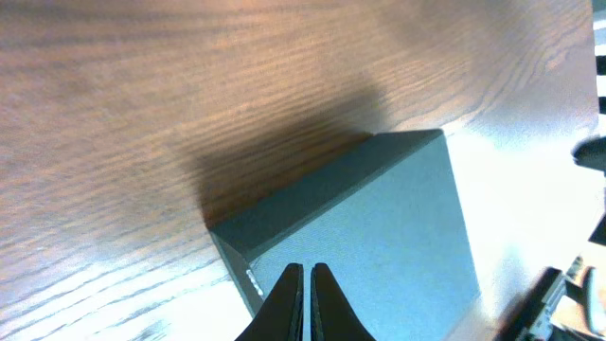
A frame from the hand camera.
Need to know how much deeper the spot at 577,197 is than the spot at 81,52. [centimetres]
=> 48.3 cm.
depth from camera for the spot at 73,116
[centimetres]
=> 19.5 cm.
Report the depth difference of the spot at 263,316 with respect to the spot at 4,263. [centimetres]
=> -12.0 cm.
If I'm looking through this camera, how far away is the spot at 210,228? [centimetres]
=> 24.6 cm.
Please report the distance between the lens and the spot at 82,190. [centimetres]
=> 20.0 cm.
